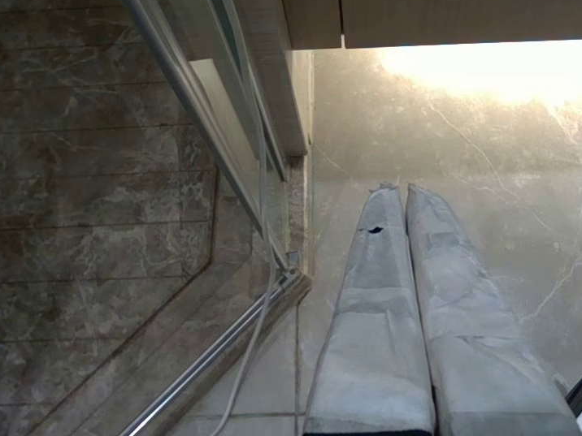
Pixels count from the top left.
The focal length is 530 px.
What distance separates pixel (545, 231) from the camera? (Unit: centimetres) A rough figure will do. 69 cm, roughly.
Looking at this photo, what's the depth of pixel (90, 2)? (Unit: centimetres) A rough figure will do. Looks like 88 cm.
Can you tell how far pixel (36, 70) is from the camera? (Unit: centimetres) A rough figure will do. Close to 84 cm.
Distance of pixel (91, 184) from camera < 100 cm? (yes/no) yes
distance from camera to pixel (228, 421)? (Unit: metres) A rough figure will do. It's roughly 0.63 m from the lens.
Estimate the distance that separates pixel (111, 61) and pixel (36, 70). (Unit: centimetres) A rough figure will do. About 11 cm.
